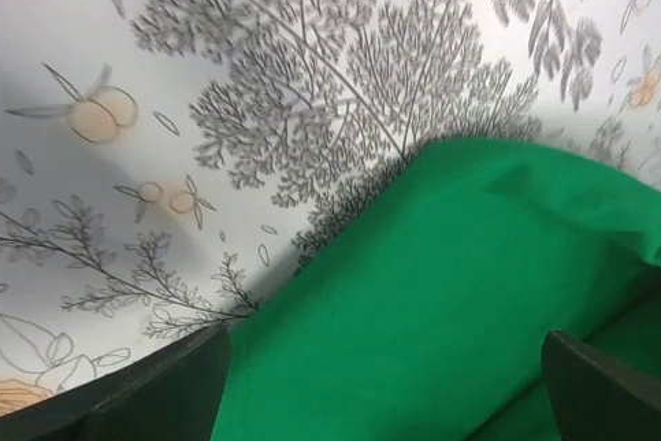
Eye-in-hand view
Query: How far from the camera would you say the green shirt at pixel 507,337 is? Say it as you would aloud.
Result: twenty-six centimetres
Query: Estimate the left/right move needed to align the gripper with the green shirt at pixel 507,337. Say it as you would aloud.
Result: right: six centimetres
